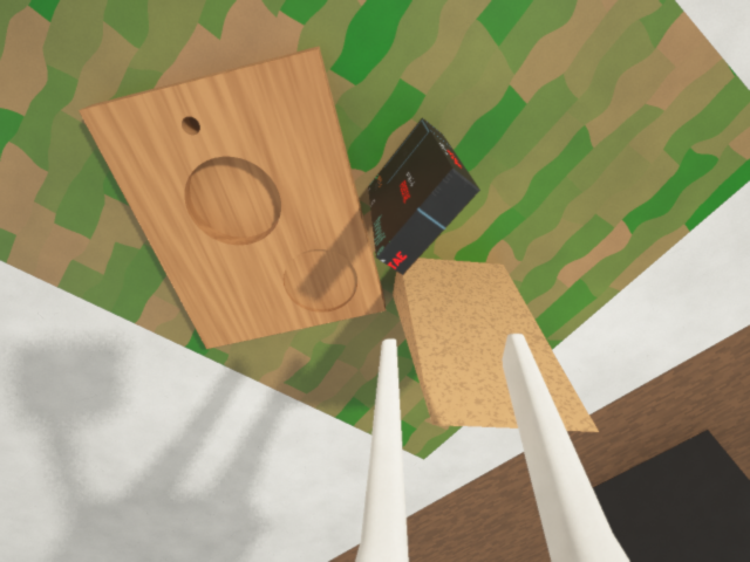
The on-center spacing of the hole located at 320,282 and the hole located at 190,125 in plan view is 11.0cm.
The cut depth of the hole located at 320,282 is 0.3cm.
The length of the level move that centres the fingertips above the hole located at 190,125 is 11.6cm.
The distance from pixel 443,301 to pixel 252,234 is 11.8cm.
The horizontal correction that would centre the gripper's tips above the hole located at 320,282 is 7.3cm.
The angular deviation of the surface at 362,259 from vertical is 90°.
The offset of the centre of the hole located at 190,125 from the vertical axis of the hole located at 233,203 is 4.4cm.
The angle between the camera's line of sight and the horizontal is 58°.
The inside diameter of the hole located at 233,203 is 5.1cm.
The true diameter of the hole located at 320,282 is 4.5cm.
